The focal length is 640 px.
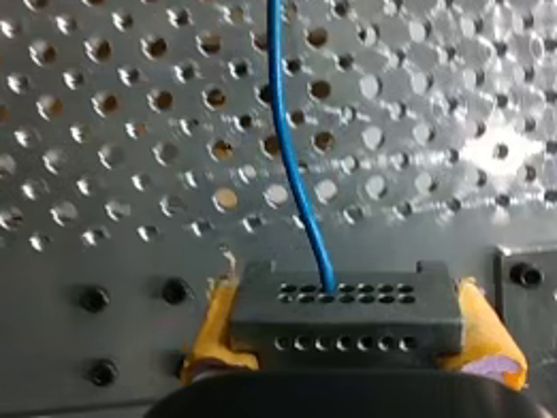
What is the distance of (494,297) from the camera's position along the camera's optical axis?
10.16 inches

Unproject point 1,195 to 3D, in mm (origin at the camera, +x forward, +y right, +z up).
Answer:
(252, -103, 5)

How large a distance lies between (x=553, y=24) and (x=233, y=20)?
4.86 inches

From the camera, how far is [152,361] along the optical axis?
0.856 ft

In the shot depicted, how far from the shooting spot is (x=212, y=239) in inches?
10.02

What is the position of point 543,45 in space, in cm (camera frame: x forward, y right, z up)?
(24.5, 10.3, 6.4)

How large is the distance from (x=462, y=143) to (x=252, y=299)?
0.516 ft

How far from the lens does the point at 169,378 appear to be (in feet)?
0.860

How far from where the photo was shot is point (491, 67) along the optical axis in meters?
0.245

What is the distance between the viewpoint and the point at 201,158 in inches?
9.85

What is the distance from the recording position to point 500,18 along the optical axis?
0.796ft

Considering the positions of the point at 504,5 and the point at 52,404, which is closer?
the point at 504,5

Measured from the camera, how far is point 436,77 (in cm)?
24.6

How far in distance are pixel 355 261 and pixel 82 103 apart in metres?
0.120

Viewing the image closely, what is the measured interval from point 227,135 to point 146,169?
33 mm

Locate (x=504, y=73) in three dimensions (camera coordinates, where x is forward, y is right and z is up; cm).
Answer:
(24.5, 8.8, 5.3)

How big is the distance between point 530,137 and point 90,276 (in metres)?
0.181

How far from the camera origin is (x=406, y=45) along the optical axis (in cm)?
24.4

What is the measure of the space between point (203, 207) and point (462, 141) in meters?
0.105
